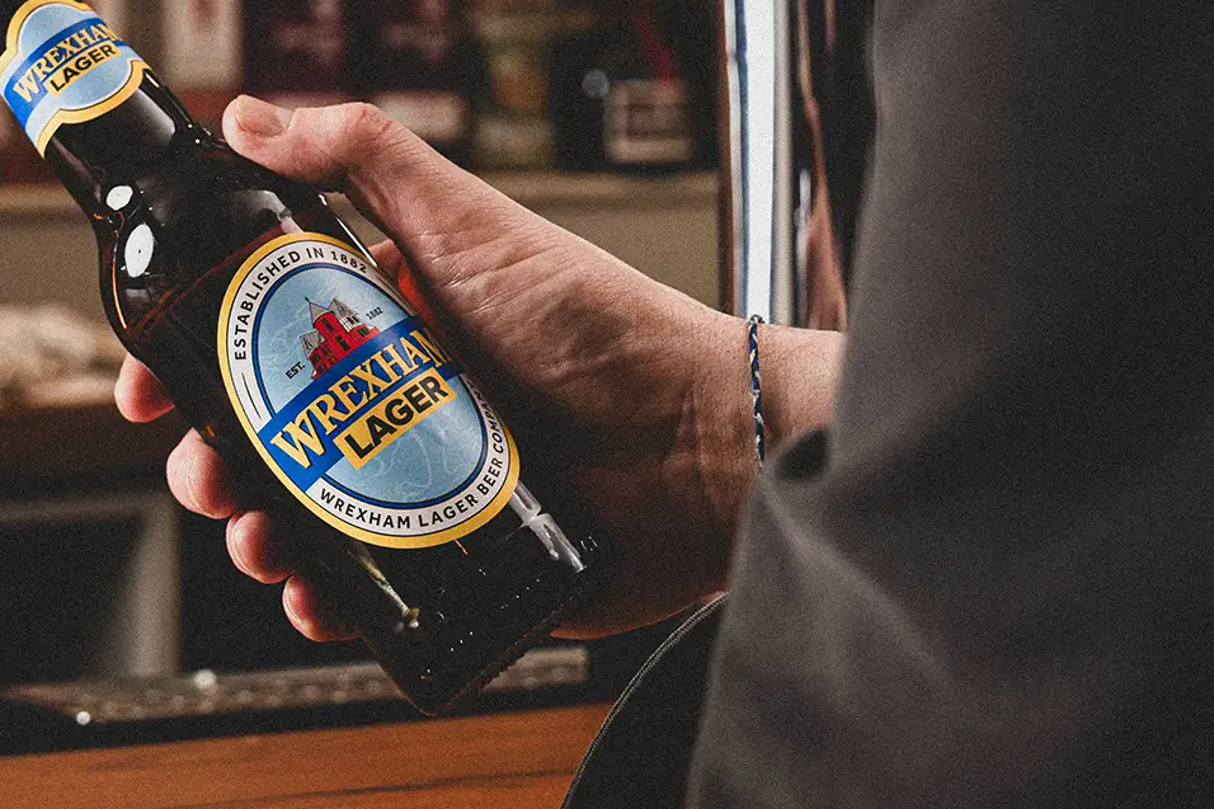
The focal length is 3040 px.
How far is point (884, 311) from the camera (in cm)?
57.9
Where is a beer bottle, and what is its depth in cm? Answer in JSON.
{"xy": [276, 333], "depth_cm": 79.1}
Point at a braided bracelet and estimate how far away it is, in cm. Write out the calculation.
Position in the image: (754, 386)
Opposite edges: (753, 314), (761, 465)
Span in the image = √((761 - 753)² + (465 - 314)²) = 151 px
True span ≈ 4.3 cm
Depth = focal length × true span / span in the image = 3040 × 4.3 / 151 = 86.6 cm
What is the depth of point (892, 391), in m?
0.57
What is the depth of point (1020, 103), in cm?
56.5
